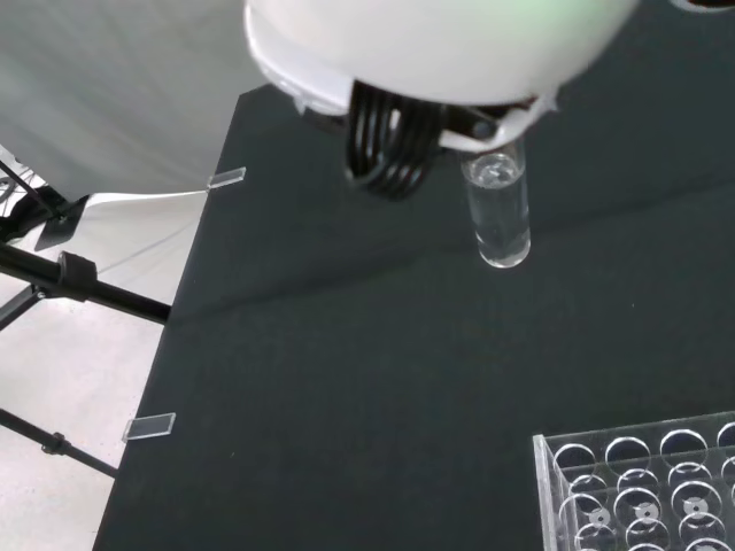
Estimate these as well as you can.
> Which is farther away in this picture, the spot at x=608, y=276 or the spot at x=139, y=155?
spot at x=139, y=155
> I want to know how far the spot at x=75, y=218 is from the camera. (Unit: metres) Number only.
2.28
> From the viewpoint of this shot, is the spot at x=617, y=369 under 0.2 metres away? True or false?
false
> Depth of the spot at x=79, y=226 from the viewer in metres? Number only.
2.23
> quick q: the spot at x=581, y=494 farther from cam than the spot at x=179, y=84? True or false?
false
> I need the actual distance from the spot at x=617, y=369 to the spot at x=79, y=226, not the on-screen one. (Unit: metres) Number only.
2.11
